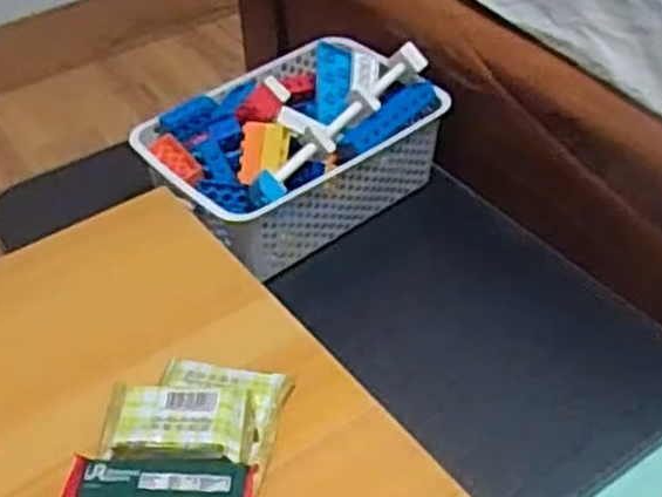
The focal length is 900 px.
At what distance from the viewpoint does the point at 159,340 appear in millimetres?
665

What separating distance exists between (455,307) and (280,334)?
1.017ft

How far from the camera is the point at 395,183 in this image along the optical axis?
1023mm

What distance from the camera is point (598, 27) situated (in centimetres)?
88.1

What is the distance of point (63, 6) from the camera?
6.328ft

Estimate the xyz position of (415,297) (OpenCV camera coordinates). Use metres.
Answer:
(0.087, 0.050, 0.929)

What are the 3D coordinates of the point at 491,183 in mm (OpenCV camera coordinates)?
(178, -72, 1005)

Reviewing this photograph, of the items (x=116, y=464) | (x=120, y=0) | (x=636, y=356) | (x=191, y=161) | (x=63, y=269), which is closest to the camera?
(x=116, y=464)

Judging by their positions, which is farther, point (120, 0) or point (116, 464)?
point (120, 0)

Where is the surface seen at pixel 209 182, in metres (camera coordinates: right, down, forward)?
(-0.125, -0.068, 0.925)

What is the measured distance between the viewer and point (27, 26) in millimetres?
1905

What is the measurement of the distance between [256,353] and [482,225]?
427 mm

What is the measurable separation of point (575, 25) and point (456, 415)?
401 mm

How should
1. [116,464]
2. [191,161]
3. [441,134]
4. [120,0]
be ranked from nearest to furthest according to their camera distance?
[116,464], [191,161], [441,134], [120,0]

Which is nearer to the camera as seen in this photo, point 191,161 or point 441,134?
point 191,161

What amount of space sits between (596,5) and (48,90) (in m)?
1.315

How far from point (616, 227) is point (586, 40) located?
18.6cm

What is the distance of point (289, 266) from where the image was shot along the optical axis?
0.964 meters

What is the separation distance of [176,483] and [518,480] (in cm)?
36.3

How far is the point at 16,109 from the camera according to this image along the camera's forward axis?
183.3 centimetres

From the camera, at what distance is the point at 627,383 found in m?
0.826

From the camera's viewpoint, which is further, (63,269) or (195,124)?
(195,124)

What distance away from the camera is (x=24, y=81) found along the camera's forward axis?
190.0 cm
